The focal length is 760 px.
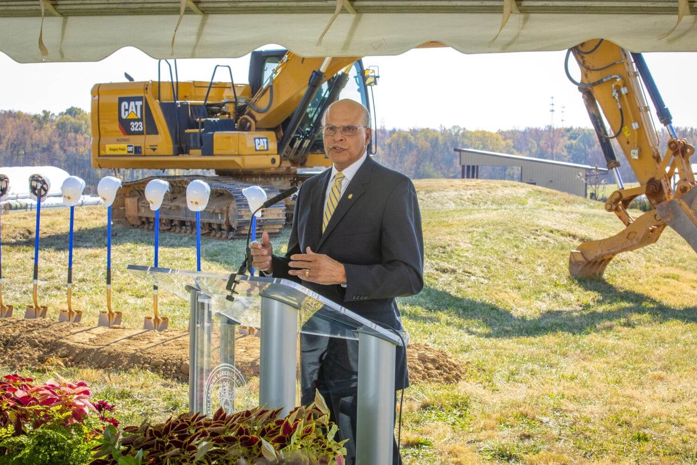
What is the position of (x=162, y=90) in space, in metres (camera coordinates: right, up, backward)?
(-3.89, 2.98, -15.88)

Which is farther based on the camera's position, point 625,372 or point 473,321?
point 473,321

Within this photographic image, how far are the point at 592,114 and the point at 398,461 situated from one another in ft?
28.2

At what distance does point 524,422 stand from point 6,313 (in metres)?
5.86

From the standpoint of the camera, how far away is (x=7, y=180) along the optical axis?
8180 millimetres

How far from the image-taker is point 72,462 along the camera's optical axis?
239 centimetres

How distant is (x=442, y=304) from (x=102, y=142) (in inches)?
353

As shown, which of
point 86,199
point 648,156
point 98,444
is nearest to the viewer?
point 98,444

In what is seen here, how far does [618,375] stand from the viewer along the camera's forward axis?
22.1ft

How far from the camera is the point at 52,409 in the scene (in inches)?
102

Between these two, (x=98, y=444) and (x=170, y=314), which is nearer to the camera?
(x=98, y=444)

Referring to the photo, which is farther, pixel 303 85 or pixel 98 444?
pixel 303 85

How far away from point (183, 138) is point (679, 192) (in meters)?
9.71

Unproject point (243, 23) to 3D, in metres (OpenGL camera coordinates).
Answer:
(-0.53, 1.05, -3.82)

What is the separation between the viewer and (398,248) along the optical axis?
2.96 meters

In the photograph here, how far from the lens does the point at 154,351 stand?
6.70 meters

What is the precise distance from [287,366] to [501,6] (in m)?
2.14

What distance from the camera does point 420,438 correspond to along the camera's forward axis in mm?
4930

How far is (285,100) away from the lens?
14.8 meters

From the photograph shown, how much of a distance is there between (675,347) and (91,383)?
575 centimetres

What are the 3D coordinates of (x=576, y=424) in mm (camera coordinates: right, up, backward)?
(1583, -1335, -5266)

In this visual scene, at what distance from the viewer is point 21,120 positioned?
3039 inches

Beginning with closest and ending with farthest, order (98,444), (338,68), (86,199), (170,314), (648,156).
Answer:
(98,444) < (170,314) < (648,156) < (338,68) < (86,199)
